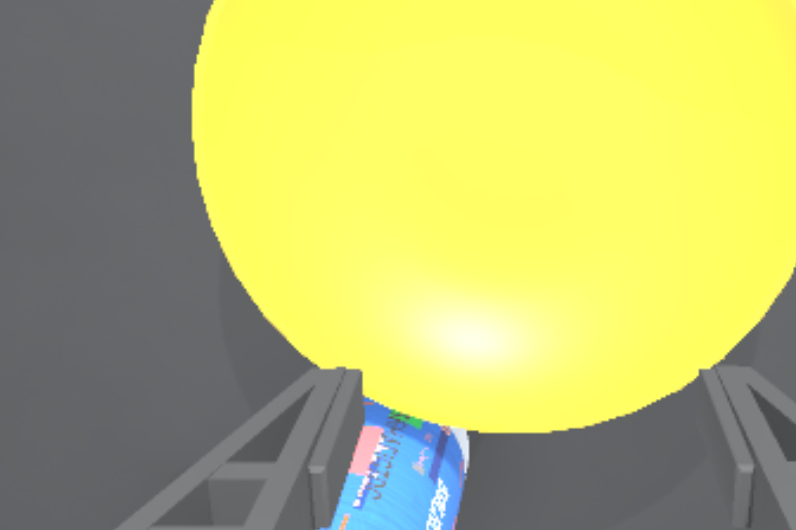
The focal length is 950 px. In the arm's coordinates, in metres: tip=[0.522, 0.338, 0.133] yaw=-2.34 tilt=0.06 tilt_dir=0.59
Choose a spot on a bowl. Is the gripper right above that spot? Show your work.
Bowl: at (510, 119)
Going straight down, the gripper lands at: (563, 98)
Gap right in the picture ≈ -0.018 m
Gap up in the picture ≈ -0.007 m
Picture right, in the arm's axes = (cos(yaw), sin(yaw)) = (cos(-2.34), sin(-2.34)) = (-0.696, -0.718)
Picture up, in the arm's axes = (-sin(yaw), cos(yaw)) = (0.718, -0.696)
Move = gap right * picture right + gap up * picture up = -0.018 * (-0.696, -0.718) + (-0.007) * (0.718, -0.696) = (0.008, 0.018) m
New position = tip + move = (0.522, 0.338) + (0.008, 0.018) = (0.530, 0.356) m
Length of the move = sqrt(0.008^2 + 0.018^2) = 0.01970 m
Lined up (within 0.02 m)? 0.01970 < 0.02, so yes
